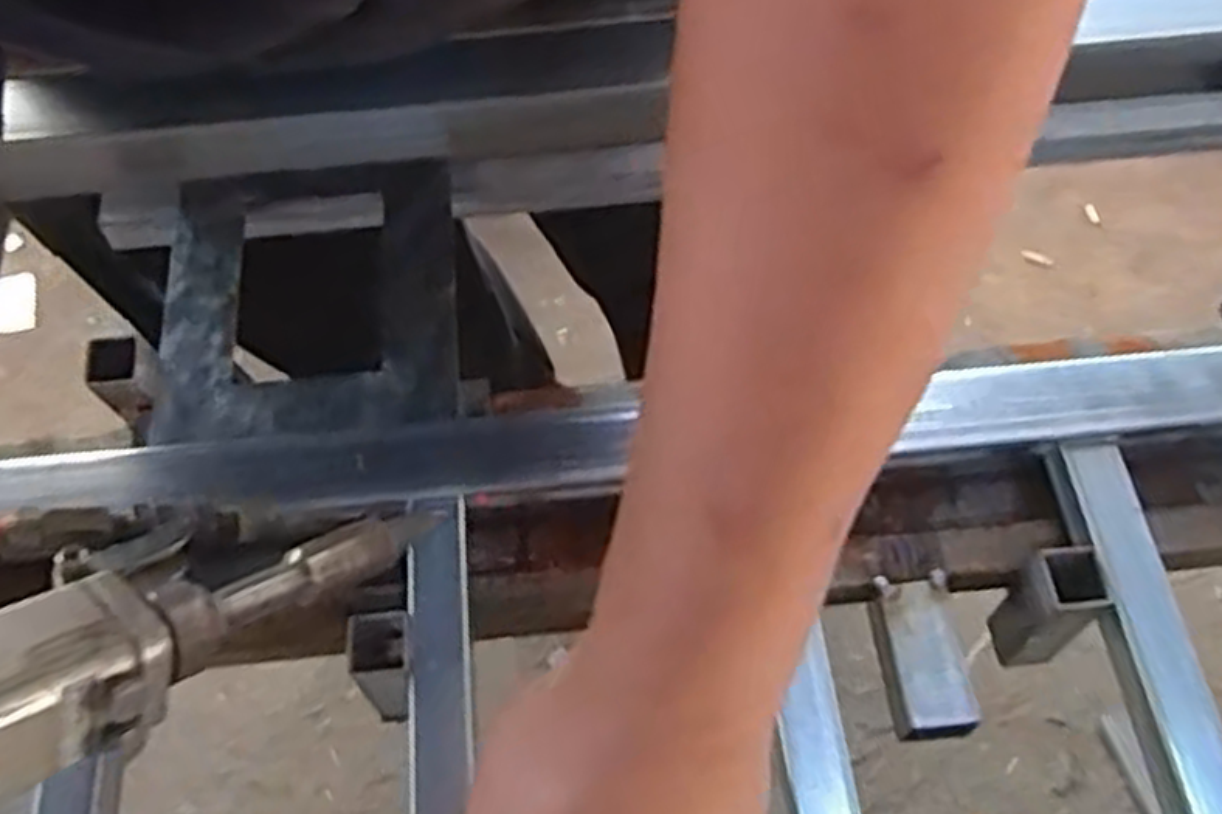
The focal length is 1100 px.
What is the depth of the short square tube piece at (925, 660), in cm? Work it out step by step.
Opposite edges: (906, 582), (940, 739)
Physical size ≈ 5.7 cm
Size in pixels = √((940 − 906)² + (739 − 582)²) = 161 px
Depth = focal length × physical size ÷ size in pixels = 1100 × 5.7 ÷ 161 = 38.9 cm
